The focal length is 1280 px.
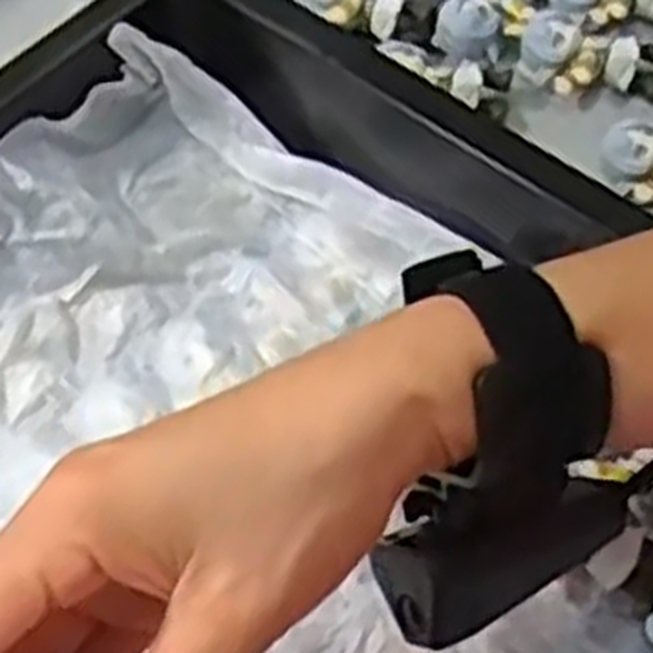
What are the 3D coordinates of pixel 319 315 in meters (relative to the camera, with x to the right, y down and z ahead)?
(-0.002, -0.003, 0.456)

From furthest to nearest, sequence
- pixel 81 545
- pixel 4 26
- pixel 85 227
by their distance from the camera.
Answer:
pixel 4 26
pixel 85 227
pixel 81 545

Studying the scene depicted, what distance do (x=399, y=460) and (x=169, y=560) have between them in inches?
2.20

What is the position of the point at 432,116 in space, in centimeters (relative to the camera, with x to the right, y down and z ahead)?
(3.5, -6.9, 42.7)

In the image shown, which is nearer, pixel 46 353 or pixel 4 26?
pixel 46 353

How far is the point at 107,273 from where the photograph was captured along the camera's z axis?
0.469 meters

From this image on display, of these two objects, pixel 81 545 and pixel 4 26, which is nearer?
pixel 81 545

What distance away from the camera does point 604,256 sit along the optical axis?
30.9 cm

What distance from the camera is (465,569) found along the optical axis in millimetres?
322

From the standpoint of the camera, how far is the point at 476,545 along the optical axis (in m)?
0.323

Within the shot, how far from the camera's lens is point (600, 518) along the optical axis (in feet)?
1.112

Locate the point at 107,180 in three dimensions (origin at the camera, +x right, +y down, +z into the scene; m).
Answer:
(-0.078, -0.052, 0.477)

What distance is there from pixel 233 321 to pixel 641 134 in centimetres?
16.7

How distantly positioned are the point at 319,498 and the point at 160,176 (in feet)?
0.776

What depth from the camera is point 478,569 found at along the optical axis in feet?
1.059

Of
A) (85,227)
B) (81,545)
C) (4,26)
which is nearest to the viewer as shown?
(81,545)

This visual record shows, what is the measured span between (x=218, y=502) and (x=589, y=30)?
0.320 m

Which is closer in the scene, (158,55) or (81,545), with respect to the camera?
(81,545)

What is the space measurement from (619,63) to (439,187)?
103mm

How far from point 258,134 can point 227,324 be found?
75 millimetres

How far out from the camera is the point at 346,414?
286 millimetres

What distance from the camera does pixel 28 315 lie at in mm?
465

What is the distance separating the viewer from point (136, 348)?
45.8 cm
